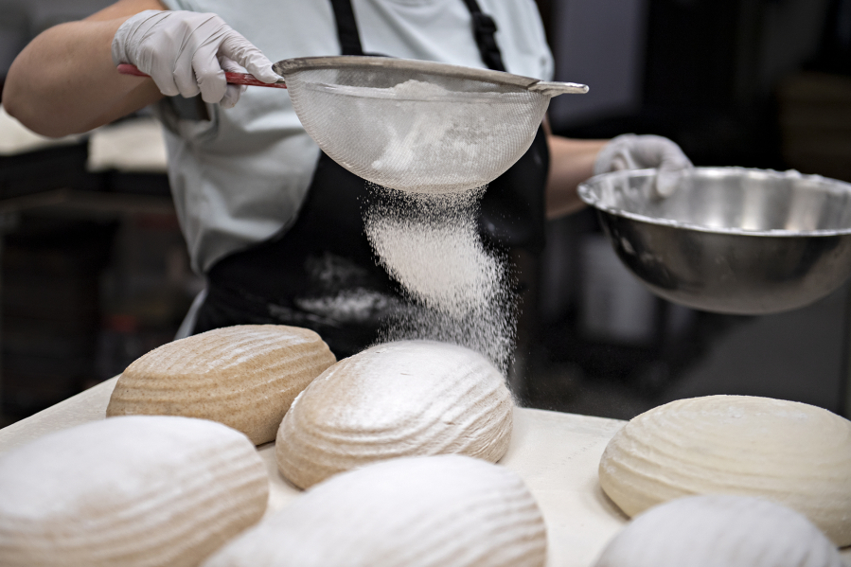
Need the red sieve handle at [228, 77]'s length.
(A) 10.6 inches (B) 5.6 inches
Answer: B
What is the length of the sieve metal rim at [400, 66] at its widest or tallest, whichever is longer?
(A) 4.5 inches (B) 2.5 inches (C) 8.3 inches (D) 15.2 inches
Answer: C
